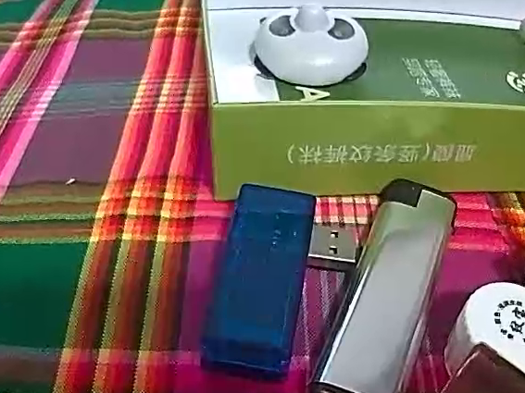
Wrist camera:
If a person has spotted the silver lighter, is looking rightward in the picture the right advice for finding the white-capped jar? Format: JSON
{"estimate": "yes"}
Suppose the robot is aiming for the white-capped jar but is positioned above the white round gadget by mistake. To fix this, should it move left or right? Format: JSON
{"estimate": "right"}
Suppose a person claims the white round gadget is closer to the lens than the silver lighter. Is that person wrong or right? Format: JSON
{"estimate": "wrong"}
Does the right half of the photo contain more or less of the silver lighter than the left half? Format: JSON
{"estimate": "more"}
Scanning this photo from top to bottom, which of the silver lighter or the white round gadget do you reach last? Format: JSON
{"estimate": "the silver lighter"}
